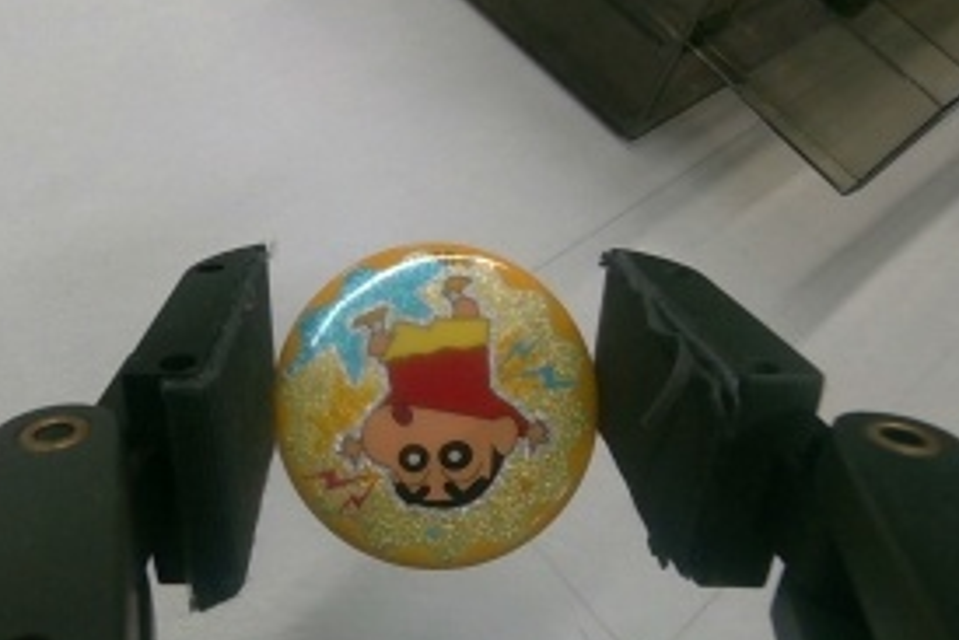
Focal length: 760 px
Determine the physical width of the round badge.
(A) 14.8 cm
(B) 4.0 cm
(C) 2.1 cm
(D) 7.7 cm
(B)
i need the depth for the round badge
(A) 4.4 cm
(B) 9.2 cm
(B)
